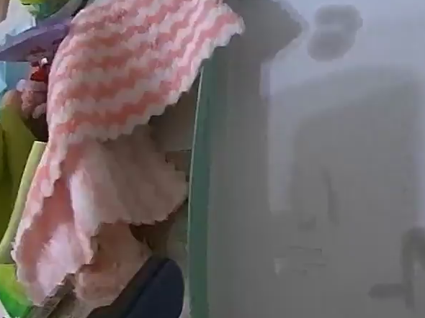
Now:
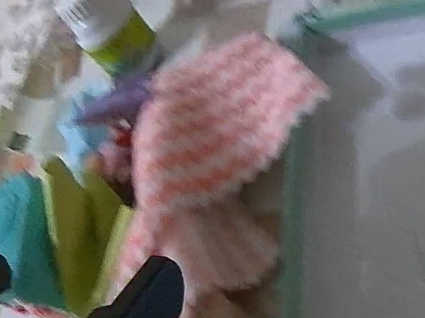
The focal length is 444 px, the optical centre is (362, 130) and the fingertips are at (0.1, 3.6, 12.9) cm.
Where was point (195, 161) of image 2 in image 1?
[107, 94]
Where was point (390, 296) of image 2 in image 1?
[299, 237]
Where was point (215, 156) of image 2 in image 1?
[128, 90]
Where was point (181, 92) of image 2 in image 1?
[99, 26]
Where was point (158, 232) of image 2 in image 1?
[65, 163]
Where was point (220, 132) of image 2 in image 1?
[135, 67]
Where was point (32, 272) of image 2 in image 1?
out of view
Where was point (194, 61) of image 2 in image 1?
out of view
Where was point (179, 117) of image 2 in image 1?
[94, 50]
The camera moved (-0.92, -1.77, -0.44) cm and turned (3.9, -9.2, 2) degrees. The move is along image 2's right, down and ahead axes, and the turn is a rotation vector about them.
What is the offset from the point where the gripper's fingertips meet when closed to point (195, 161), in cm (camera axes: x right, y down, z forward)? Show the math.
Match in image 1: (107, 94)
Lens distortion: too large to triangulate
Depth ~ 23.8 cm
Right of the camera ~ -9.5 cm
Down from the camera ~ 1.8 cm
From the fingertips = (right, down, depth) - fingertips = (-9.5, 1.8, 23.8) - (0.1, 3.6, 12.9) = (-9.6, -1.8, 10.9) cm
Between the fingers? no
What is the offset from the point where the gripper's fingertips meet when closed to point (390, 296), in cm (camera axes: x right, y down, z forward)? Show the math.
Match in image 1: (299, 237)
Lens distortion: too large to triangulate
Depth ~ 21.6 cm
Right of the camera ~ 1.4 cm
Down from the camera ~ 8.6 cm
From the fingertips = (right, down, depth) - fingertips = (1.4, 8.6, 21.6) - (0.1, 3.6, 12.9) = (1.3, 5.0, 8.7) cm
Between the fingers? no
